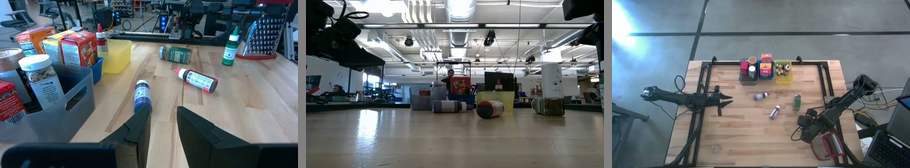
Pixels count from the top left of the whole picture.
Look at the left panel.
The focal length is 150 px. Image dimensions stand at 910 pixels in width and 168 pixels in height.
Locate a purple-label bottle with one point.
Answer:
(142, 96)

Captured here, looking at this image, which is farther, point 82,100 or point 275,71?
point 275,71

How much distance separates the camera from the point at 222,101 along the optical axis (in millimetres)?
367

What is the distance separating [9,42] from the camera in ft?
8.26

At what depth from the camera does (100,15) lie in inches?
125.86

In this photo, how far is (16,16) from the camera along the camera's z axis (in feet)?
10.25

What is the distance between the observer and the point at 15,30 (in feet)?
10.26

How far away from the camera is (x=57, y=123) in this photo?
23.6cm

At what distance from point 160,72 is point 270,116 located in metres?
0.30

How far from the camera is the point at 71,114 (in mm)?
257

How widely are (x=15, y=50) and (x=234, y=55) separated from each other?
0.60 m

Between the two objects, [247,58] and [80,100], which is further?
[247,58]

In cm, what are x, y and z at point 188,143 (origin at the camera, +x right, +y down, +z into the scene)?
(2.1, 3.2, 8.3)

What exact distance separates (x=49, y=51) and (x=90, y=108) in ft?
0.57

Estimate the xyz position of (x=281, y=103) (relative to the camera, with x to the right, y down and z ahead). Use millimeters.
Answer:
(313, 44, 358)

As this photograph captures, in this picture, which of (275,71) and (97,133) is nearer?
(97,133)

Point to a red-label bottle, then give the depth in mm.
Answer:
(199, 80), 388 mm

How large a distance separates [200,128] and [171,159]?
188 mm

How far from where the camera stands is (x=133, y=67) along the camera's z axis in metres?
0.52
